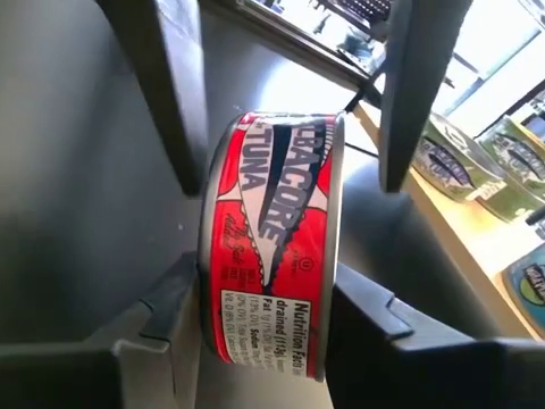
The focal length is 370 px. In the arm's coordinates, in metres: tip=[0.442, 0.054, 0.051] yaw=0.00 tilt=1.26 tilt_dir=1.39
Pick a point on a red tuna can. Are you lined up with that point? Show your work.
Red tuna can: pixel (274, 245)
Going straight down, the gripper lands at: (260, 268)
Gap right in the picture ≈ -0.011 m, ignoring height (the point only appears right of the landing spot because of the viewpoint)
Gap up in the picture ≈ -0.013 m, ignoring height (the point only appears above the landing spot because of the viewpoint)
Picture right, in the arm's axes = (cos(yaw), sin(yaw)) = (cos(0.00), sin(0.00)) = (1.000, 0.000)
Picture up, in the arm's axes = (-sin(yaw), cos(yaw)) = (0.000, 1.000)
Move = gap right * picture right + gap up * picture up = -0.011 * (1.000, 0.000) + (-0.013) * (0.000, 1.000) = (-0.011, -0.013) m
New position = tip + move = (0.442, 0.054) + (-0.011, -0.013) = (0.431, 0.041) m
Length of the move = sqrt((-0.011)^2 + (-0.013)^2) = 0.017 m
Lined up (within 0.02 m)? 0.017 < 0.02, so yes
